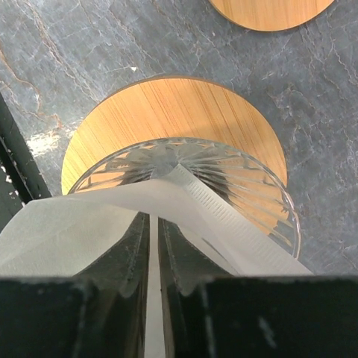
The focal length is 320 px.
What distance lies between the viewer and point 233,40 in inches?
10.90

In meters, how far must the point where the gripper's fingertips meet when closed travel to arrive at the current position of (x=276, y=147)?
0.071

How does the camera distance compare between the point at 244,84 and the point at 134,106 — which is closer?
the point at 134,106

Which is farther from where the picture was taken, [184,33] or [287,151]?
[287,151]

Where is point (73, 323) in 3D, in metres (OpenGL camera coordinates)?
(-0.010, -0.014, -0.031)

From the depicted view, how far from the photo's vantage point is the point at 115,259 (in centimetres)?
8.9

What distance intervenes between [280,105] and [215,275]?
0.845 ft

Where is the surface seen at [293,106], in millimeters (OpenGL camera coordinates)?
(105, 67, -304)

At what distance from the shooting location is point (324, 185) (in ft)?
1.118

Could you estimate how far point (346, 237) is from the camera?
1.215ft

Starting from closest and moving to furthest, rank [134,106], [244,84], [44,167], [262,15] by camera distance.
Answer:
1. [134,106]
2. [262,15]
3. [244,84]
4. [44,167]

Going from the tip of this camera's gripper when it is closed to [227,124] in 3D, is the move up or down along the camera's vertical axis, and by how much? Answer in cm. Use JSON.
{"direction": "up", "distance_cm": 4.4}

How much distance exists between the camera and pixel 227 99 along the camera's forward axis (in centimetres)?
15.2

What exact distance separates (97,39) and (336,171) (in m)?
0.263

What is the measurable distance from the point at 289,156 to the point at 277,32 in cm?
11.6

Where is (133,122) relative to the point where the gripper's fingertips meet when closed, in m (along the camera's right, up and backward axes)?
(-0.010, 0.045, -0.005)

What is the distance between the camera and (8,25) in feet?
0.858

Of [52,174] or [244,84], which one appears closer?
[244,84]

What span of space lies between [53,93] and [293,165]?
24.3cm

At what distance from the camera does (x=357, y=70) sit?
0.961ft

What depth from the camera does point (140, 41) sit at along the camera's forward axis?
0.273 m

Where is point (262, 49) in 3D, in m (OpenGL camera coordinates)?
(0.071, 0.112, -0.281)

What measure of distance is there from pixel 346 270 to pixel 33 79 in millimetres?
399

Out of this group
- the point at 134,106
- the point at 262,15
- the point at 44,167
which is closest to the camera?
the point at 134,106

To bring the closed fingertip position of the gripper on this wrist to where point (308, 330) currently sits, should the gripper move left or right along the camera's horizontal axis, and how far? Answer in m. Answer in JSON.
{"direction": "right", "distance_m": 0.025}

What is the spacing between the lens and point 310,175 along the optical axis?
13.21 inches
